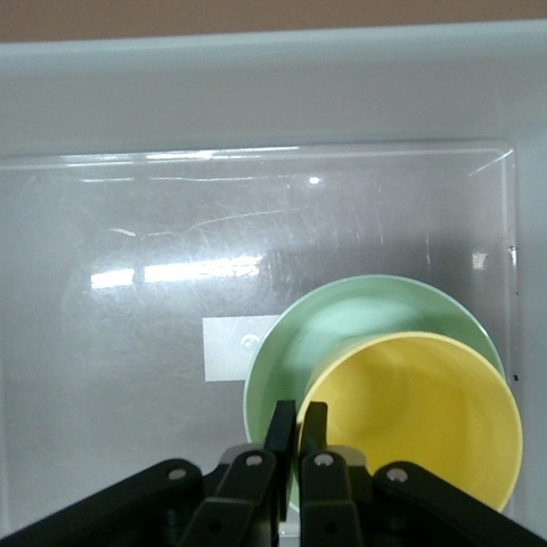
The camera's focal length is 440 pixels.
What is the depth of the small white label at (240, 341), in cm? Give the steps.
Physical size ≈ 3.5 cm
Edges: (240, 317), (242, 380)
Size in pixels = √((242 - 240)² + (380 - 317)²) = 63 px
Depth = focal length · physical size / size in pixels = 440 · 3.5 / 63 = 24.4 cm
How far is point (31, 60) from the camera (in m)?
0.15
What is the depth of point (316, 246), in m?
0.24
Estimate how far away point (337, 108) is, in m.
0.20
